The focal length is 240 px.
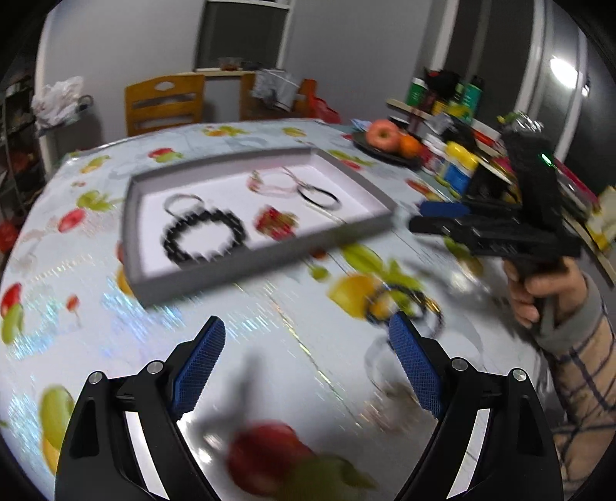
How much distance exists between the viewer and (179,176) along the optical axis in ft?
0.905

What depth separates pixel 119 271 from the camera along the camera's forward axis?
17.4cm

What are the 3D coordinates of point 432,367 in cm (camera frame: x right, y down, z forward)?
(4.6, 4.1, 7.2)

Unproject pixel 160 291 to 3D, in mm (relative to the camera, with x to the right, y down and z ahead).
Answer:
(-111, 27, 152)

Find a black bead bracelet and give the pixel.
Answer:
[204,239]

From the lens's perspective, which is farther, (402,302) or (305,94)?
(305,94)

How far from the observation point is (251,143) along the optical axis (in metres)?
0.451

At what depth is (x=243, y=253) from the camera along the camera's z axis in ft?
0.576

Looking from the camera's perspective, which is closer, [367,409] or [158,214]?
[367,409]

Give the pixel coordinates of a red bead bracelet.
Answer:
(275, 224)

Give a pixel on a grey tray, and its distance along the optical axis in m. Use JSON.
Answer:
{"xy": [139, 193], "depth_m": 0.250}

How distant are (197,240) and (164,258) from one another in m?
0.039

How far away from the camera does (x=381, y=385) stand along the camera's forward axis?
15.0cm

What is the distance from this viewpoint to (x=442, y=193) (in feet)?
1.513

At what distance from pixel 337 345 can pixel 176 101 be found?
4.319ft

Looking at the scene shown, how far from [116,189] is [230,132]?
31.9cm

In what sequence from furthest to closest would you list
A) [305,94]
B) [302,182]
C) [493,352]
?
[305,94] → [302,182] → [493,352]

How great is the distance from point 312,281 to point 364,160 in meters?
0.381

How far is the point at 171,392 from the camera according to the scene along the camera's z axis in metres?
0.061

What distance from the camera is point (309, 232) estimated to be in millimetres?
205
